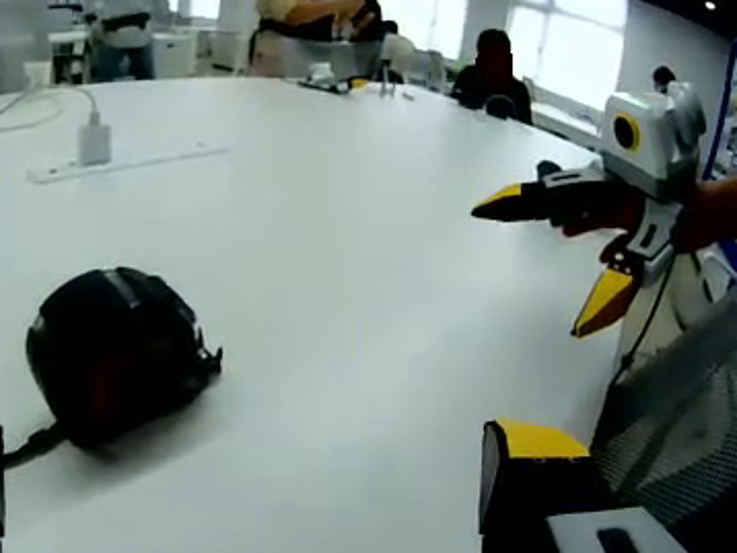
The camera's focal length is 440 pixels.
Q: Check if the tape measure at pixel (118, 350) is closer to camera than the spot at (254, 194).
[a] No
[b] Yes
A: b
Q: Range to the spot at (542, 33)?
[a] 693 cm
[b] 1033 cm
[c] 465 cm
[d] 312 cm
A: c
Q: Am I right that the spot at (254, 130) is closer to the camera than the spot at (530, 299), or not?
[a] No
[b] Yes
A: a
